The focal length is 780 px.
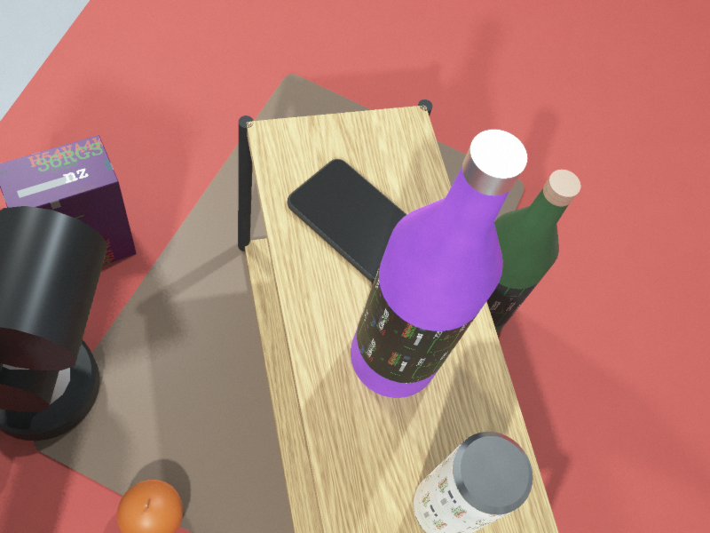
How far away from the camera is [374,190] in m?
0.731

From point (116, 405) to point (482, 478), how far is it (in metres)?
0.514

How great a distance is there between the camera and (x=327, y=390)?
2.119ft

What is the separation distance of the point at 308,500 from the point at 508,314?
309 mm

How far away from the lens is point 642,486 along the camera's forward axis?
0.916m

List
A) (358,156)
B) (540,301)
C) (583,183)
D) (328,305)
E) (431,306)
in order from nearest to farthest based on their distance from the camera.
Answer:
(431,306) < (328,305) < (358,156) < (540,301) < (583,183)

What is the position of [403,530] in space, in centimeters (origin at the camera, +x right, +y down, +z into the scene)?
(3.8, 20.5, 60.4)

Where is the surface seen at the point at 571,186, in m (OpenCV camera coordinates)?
(0.201, -0.074, 0.719)

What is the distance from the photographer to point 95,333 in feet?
2.983

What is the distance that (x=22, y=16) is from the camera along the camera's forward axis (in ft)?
6.197

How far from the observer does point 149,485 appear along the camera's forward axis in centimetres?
78.9

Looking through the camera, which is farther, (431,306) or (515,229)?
(515,229)

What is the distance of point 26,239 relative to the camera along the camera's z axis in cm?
60.1

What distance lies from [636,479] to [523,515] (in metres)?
0.361

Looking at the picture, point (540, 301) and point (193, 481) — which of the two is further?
point (540, 301)

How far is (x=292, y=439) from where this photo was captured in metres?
0.869

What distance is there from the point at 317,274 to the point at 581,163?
0.578 meters
